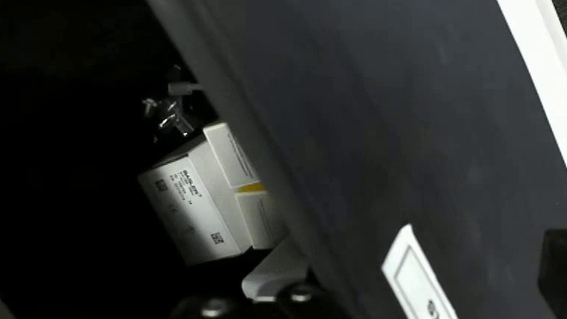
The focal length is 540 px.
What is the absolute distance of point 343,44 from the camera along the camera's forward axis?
0.166 meters

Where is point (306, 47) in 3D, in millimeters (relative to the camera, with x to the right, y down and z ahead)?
(7, -30, 149)

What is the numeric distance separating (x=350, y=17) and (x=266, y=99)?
63 mm

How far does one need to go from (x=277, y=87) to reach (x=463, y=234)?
4.01 inches

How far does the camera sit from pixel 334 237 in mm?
130

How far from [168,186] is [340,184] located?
30.1cm

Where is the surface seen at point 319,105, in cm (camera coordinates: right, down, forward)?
(1.0, -1.4, 14.4)

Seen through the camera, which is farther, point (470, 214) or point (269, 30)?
point (470, 214)

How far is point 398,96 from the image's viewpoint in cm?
18.7

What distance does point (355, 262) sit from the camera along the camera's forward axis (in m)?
0.133

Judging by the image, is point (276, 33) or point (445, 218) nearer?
point (276, 33)

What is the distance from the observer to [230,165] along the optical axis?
1.320 ft

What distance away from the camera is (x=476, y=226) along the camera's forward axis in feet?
0.683

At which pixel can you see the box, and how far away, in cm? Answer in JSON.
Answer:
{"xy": [401, 121], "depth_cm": 18.3}

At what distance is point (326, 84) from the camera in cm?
15.1

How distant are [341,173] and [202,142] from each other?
0.909 ft

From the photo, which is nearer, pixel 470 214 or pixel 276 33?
pixel 276 33

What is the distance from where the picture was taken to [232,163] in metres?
0.402
